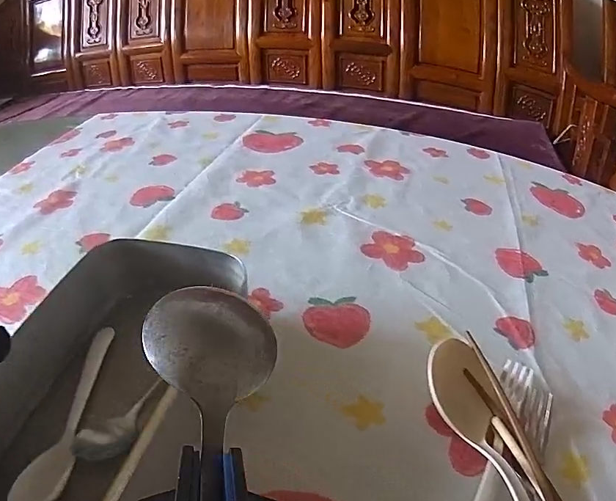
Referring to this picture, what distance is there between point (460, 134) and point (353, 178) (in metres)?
0.579

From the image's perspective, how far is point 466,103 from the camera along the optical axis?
3.799 feet

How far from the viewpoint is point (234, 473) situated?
0.318 feet

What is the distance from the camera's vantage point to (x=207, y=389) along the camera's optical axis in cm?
12.3

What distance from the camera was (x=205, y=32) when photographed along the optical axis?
1.288m

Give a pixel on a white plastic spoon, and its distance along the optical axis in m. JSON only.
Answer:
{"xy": [44, 483], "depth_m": 0.187}

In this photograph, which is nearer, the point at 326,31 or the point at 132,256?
the point at 132,256

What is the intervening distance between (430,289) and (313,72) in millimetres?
1056

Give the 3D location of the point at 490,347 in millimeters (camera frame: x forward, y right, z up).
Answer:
(306, 136, -63)

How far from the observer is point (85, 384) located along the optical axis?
9.97 inches

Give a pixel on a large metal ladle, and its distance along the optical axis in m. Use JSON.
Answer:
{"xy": [211, 344], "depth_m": 0.132}

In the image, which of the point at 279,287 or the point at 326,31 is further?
the point at 326,31

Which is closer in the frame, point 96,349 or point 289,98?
point 96,349

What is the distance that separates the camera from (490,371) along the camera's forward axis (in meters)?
0.261

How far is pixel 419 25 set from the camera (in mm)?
1119

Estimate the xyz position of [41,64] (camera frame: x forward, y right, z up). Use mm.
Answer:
(1474, -985, 810)

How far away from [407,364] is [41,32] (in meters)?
1.833

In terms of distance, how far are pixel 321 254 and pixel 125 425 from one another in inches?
8.40

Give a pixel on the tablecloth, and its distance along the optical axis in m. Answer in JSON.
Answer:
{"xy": [359, 208], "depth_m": 0.451}

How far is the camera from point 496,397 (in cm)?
25.2
